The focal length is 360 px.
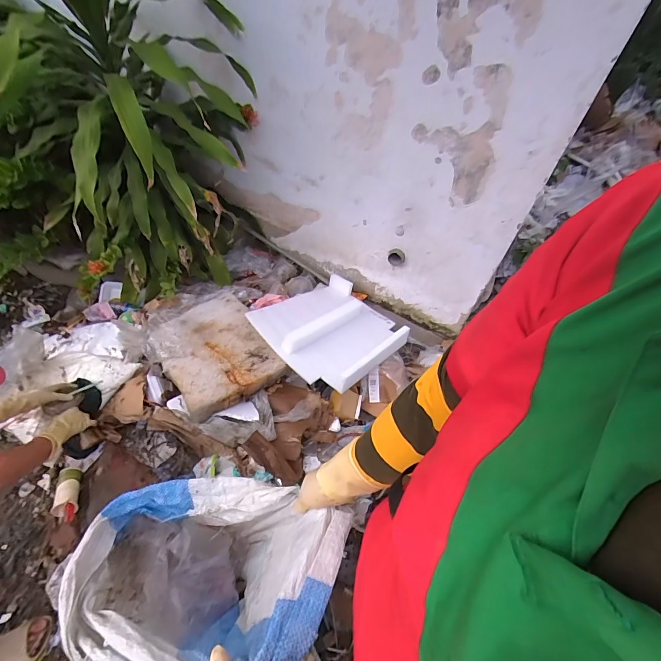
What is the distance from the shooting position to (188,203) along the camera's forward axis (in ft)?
4.259

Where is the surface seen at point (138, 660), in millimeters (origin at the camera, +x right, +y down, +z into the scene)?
(-241, 413, 448)

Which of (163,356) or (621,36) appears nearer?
(621,36)

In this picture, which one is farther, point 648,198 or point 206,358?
point 206,358

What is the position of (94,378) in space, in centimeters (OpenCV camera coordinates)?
(-91.3, 18.5, 138.7)

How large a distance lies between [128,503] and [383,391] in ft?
3.276

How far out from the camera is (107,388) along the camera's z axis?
138.5cm

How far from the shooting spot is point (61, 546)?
45.32 inches

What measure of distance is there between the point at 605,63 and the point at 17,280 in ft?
8.611

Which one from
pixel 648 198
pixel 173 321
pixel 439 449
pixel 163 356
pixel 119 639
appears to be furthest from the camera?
pixel 173 321

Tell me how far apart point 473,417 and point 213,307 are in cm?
151.0

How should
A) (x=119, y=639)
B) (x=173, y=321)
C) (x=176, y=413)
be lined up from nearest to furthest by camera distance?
(x=119, y=639) → (x=176, y=413) → (x=173, y=321)

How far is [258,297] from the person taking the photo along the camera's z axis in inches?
69.82

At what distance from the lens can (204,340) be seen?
1454 mm

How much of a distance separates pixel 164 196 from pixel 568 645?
5.679 feet

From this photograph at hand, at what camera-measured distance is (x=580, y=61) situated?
91.9 cm

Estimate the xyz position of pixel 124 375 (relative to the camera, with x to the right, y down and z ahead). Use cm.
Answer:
(-82.3, 17.8, 142.9)

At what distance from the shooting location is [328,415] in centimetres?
139.7

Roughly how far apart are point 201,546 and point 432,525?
0.704m

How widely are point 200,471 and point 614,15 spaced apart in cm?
175.1

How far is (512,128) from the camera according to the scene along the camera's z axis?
1.076 meters

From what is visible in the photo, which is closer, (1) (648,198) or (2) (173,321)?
(1) (648,198)

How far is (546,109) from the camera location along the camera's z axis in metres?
1.005
